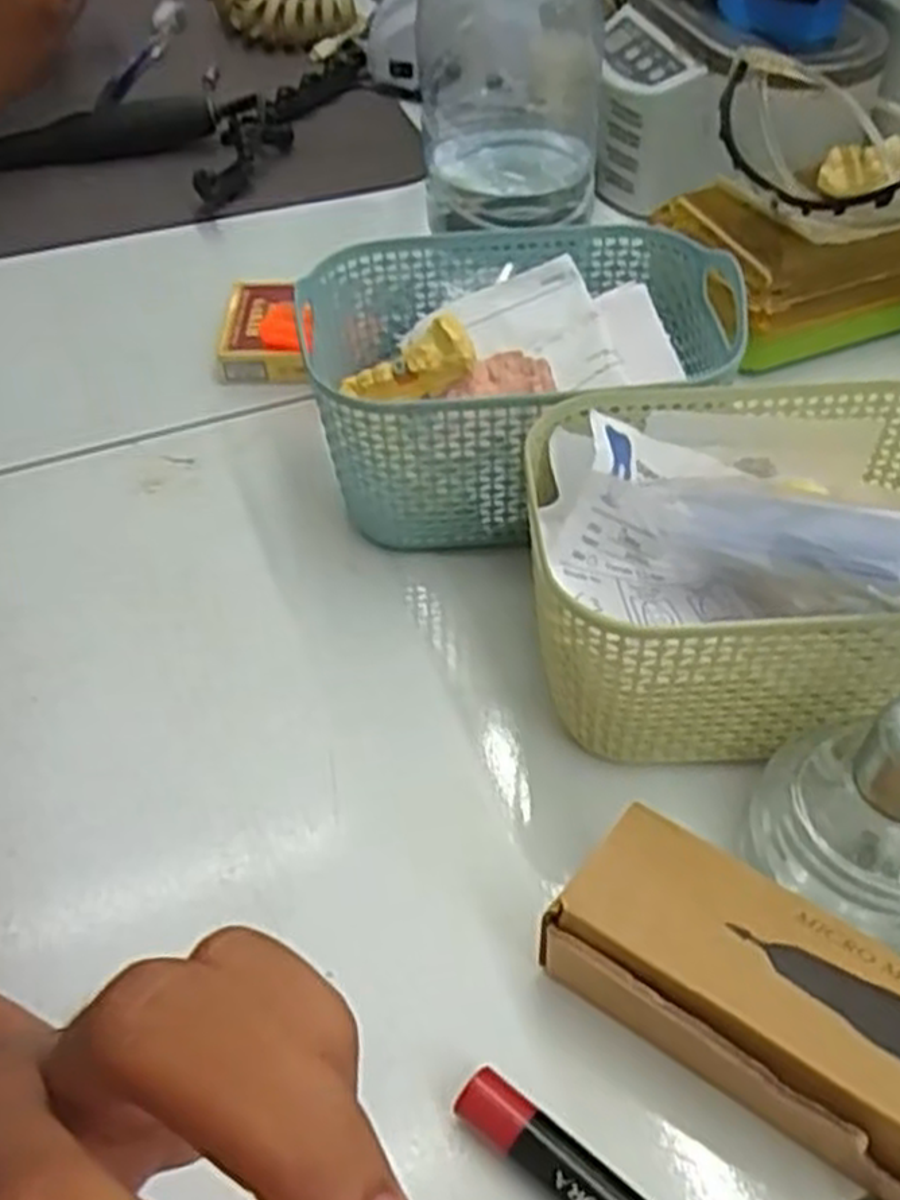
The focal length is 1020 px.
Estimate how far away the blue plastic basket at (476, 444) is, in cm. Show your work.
Endpoints: (301, 350), (746, 350)
True size ≈ 19.1 cm
Size in pixels = 746 - 301 = 445 px
Distance = focal length · true size / size in pixels = 1020 · 19.1 / 445 = 43.8 cm
